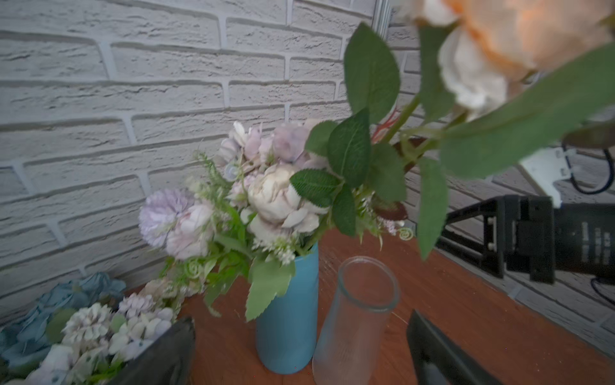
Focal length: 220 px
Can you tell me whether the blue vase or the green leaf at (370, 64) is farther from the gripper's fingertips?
The blue vase
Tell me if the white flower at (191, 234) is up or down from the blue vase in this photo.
Up
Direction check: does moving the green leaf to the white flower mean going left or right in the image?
Left
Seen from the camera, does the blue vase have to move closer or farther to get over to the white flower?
Closer
